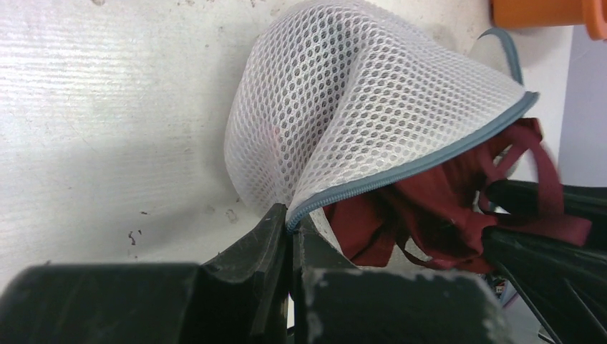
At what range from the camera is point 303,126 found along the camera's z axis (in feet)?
0.47

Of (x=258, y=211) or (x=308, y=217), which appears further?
(x=258, y=211)

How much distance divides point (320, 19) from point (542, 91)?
0.55 metres

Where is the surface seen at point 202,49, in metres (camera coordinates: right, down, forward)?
(-0.061, -0.078, 0.190)

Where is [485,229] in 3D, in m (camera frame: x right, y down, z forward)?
(0.095, 0.028, 0.159)

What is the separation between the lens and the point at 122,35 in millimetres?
165

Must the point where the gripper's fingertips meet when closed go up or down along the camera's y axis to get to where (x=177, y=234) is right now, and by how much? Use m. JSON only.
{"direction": "down", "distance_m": 0.020}

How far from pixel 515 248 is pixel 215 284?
15.6 cm

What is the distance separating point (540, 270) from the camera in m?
0.14

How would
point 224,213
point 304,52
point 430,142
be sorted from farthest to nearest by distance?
point 224,213, point 304,52, point 430,142

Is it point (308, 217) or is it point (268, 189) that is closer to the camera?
point (308, 217)

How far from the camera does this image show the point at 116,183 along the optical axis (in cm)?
17.3

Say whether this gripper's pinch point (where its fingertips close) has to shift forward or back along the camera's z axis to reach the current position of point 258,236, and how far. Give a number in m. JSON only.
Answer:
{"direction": "back", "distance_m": 0.049}

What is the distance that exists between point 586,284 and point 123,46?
252mm

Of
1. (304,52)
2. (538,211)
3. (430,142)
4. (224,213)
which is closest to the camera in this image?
(430,142)

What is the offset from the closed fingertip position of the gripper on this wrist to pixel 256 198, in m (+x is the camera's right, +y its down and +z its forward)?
(-0.021, -0.004, 0.031)

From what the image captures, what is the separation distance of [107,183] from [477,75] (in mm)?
193

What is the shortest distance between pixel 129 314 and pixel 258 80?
137mm

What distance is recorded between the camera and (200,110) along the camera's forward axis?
0.638 ft

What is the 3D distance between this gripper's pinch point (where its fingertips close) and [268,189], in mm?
24

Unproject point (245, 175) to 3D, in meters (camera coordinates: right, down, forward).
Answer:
(-0.032, 0.000, 0.176)

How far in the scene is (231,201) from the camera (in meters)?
0.21

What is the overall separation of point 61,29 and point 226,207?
0.13 metres

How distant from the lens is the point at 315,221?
12.6 cm

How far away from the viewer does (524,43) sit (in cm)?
44.7

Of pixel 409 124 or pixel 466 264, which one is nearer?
pixel 409 124

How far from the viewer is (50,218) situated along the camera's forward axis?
157mm
